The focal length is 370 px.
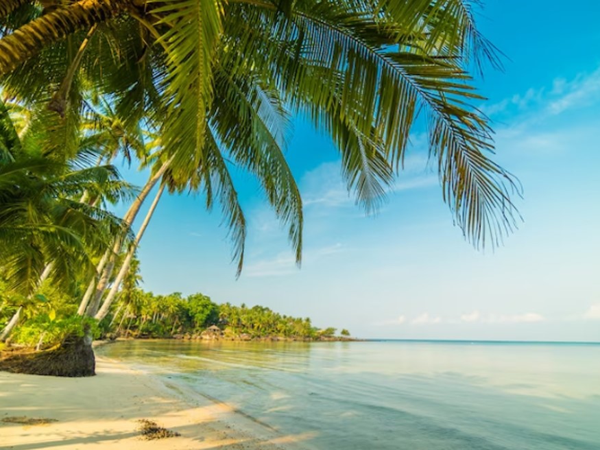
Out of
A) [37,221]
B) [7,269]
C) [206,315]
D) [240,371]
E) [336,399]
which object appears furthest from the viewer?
[206,315]

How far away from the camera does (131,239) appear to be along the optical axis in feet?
30.6

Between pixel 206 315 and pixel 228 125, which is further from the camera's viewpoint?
pixel 206 315

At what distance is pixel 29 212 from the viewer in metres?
6.81

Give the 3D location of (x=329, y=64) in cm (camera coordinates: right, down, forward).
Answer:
(25, -133, 306)

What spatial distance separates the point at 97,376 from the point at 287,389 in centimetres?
546

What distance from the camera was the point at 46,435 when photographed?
15.0ft

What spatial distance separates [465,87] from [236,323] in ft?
253

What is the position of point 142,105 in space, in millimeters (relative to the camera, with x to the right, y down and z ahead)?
(-2033, -1538, 4825)

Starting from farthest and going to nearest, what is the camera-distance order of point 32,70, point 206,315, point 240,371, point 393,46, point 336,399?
point 206,315 > point 240,371 > point 336,399 > point 32,70 > point 393,46

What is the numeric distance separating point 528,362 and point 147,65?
124 feet

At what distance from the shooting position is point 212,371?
50.9ft

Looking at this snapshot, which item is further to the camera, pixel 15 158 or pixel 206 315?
pixel 206 315

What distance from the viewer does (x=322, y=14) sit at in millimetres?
2993

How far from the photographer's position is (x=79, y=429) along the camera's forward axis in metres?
4.96

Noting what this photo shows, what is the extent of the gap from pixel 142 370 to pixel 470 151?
1441 cm

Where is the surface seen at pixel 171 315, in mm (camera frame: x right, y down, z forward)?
(-22359, 15860, 65196)

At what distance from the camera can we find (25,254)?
8099mm

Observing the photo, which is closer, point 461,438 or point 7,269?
point 461,438

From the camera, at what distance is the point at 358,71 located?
2.86 m

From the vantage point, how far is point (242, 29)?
11.0 ft

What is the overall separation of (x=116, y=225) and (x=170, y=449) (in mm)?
6268

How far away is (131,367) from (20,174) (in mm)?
10958
